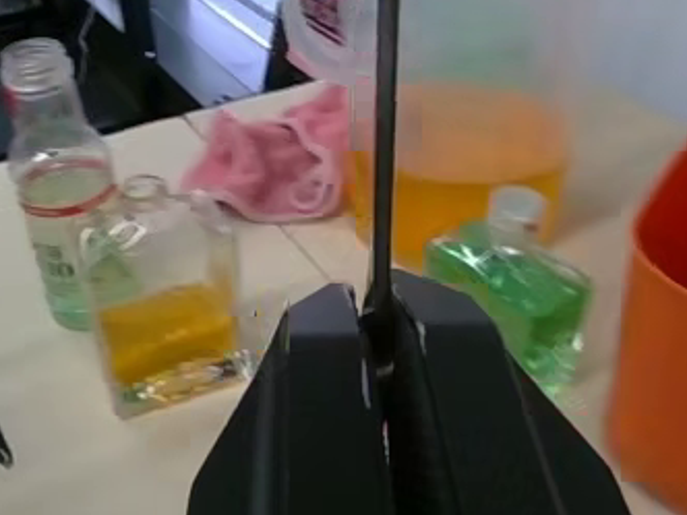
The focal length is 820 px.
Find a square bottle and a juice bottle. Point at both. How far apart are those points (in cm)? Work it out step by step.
Square bottle: at (160, 294), depth ≈ 47.0 cm
Juice bottle: at (56, 178), depth ≈ 50.2 cm
Difference in the image plane ≈ 9.8 cm
Depth difference = 50.2 − 47.0 = 3.2 cm
Distance = √(difference in the image plane² + depth difference²) = √(9.8² + 3.2²) = 10.3 cm
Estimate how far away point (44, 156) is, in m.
0.497
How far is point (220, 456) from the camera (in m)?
0.071
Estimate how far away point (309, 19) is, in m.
0.583
